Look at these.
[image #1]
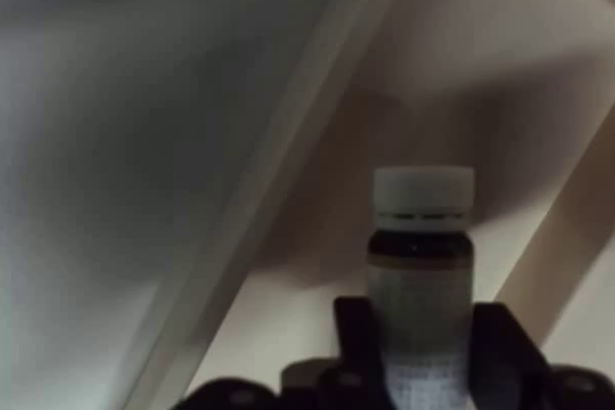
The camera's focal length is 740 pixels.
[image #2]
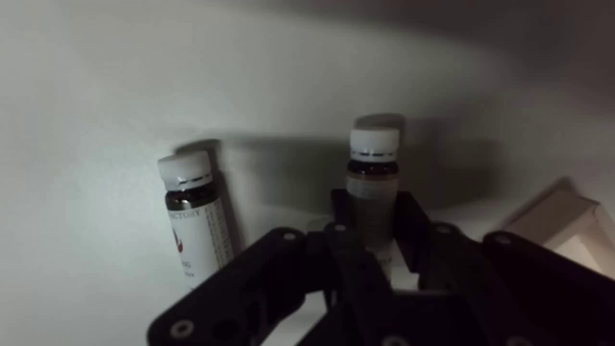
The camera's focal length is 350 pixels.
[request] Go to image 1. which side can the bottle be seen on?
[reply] right
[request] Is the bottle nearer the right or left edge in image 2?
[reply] left
